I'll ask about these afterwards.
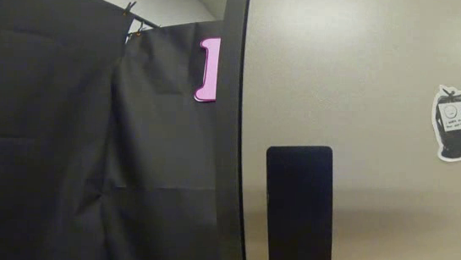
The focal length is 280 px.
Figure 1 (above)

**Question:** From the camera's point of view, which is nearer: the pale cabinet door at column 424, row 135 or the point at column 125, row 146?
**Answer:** The pale cabinet door at column 424, row 135

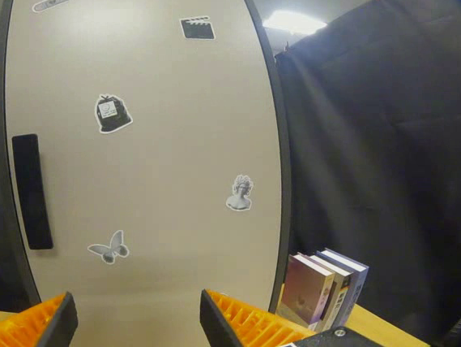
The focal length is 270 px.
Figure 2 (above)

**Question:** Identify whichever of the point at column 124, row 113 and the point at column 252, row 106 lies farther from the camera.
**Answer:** The point at column 252, row 106

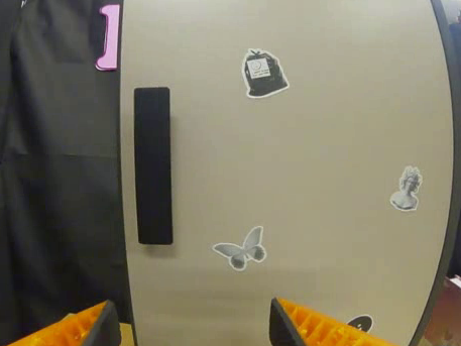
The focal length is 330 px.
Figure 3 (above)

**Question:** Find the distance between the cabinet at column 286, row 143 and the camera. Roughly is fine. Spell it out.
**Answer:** Twenty-one centimetres

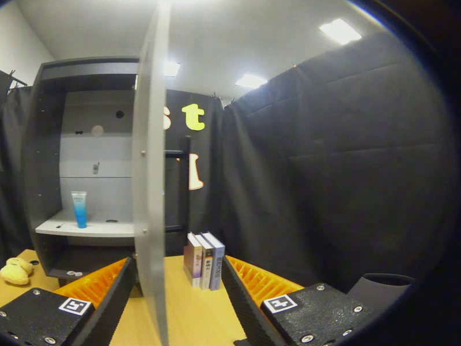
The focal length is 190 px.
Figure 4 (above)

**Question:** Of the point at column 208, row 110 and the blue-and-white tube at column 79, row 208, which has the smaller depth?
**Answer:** The blue-and-white tube at column 79, row 208

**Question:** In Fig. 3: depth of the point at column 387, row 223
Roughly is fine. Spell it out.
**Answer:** Twenty-two centimetres

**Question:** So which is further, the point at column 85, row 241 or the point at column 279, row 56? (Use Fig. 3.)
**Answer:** The point at column 85, row 241

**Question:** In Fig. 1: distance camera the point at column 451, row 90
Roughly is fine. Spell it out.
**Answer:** Thirteen centimetres

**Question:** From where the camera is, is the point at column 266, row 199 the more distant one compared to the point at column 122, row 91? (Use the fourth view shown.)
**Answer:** Yes

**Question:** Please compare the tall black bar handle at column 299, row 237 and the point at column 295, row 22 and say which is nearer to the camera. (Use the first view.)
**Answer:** The tall black bar handle at column 299, row 237

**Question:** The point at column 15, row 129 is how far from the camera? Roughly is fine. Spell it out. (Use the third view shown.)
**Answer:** Eighty-eight centimetres

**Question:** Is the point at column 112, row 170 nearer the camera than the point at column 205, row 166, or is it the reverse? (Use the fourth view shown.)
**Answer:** The point at column 112, row 170

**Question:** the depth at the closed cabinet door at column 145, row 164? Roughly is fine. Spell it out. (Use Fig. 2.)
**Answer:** Twenty-nine centimetres

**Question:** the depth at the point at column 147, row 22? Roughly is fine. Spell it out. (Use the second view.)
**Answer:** Twenty-eight centimetres

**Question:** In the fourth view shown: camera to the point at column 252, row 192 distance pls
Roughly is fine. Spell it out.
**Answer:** One hundred seventeen centimetres

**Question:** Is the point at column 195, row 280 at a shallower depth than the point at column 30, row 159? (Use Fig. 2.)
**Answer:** No

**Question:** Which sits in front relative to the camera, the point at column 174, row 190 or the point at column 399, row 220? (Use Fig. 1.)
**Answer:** The point at column 399, row 220

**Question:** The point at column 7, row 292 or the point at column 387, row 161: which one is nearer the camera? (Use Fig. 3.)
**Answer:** The point at column 387, row 161

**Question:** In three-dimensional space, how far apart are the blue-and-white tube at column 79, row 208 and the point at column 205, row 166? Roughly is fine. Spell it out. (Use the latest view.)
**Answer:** Ninety-nine centimetres

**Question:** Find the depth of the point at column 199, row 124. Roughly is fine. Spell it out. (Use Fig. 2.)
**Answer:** Thirty-one centimetres

